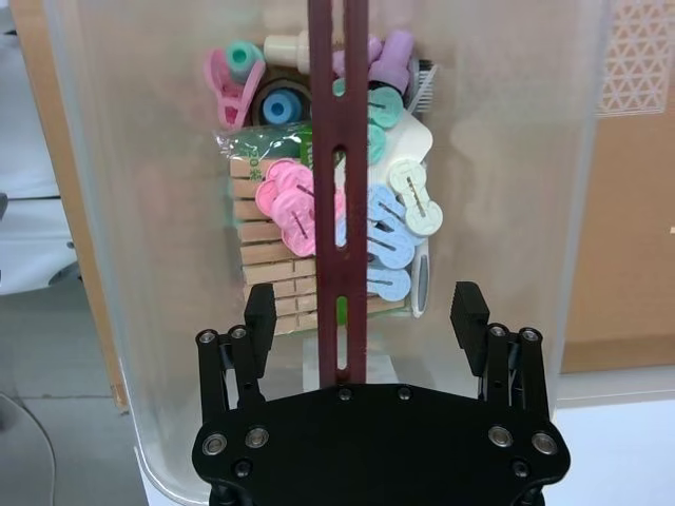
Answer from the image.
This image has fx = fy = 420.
> What's the range from the camera to the spot at <515, 449> in millimeters? Return JSON.
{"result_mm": 106}
> Can you tell how far the spot at <402, 468> is from the camera in millimeters? Return JSON.
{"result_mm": 102}
> Let me know whether the spot at <487, 490> is farther from the camera than 170 mm. Return JSON.
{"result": false}
> Say the depth of the spot at <262, 447>. I need it in millimeters. Return JSON.
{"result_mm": 108}
> depth of the spot at <197, 455>
I need it in millimeters. Return JSON.
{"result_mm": 106}
